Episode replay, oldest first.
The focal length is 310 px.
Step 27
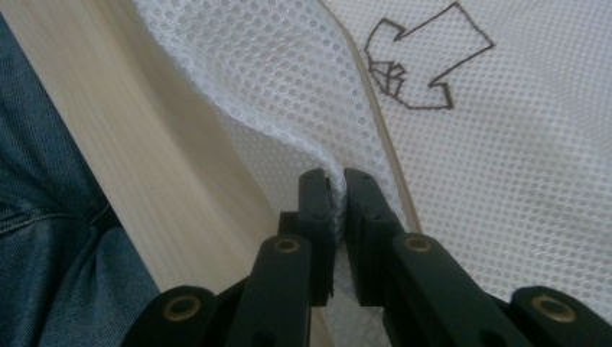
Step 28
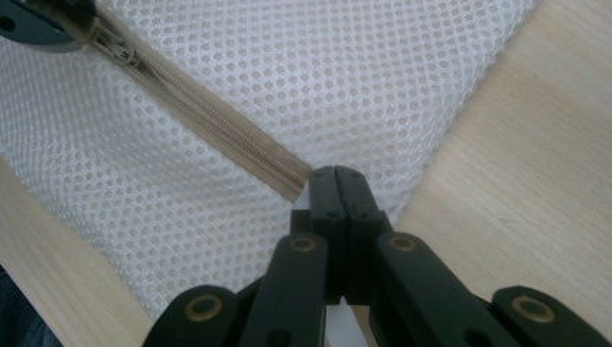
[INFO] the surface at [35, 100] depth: 119 millimetres
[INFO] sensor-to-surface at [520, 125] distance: 108 millimetres
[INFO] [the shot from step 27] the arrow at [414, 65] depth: 165 millimetres
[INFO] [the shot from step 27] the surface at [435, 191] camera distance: 149 millimetres
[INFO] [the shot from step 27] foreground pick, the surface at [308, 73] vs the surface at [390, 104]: The surface at [308, 73]
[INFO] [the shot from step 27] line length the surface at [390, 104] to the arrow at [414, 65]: 27 millimetres
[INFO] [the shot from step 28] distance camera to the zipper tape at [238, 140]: 103 millimetres
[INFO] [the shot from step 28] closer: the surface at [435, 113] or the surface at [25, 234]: The surface at [435, 113]
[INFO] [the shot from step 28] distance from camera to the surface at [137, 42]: 111 millimetres
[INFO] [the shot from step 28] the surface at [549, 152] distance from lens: 106 millimetres
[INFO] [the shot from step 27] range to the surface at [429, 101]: 160 millimetres
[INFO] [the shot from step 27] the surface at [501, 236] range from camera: 135 millimetres
